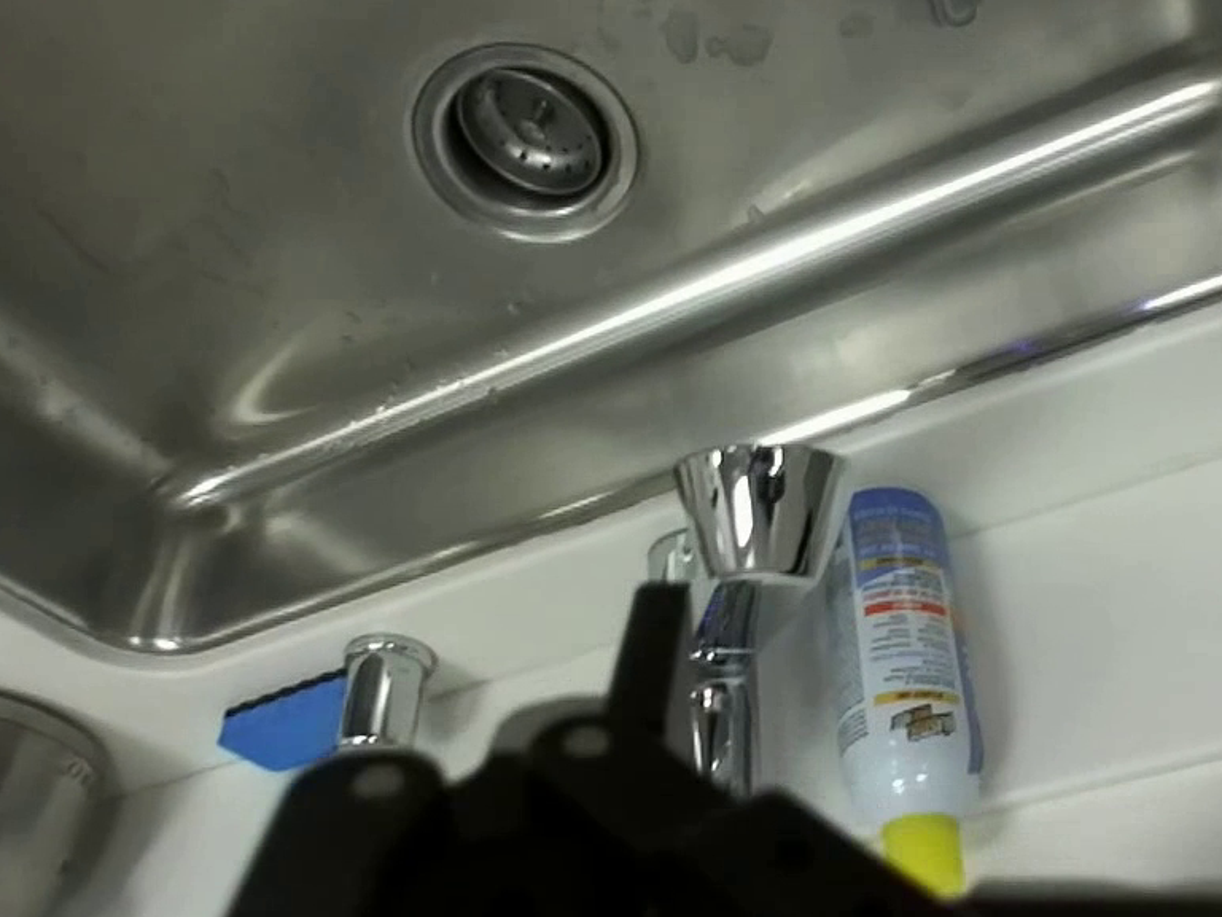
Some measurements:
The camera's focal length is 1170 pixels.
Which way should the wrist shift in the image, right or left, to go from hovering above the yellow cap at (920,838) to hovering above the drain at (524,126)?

Left

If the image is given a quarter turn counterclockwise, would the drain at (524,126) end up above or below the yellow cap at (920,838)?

Below

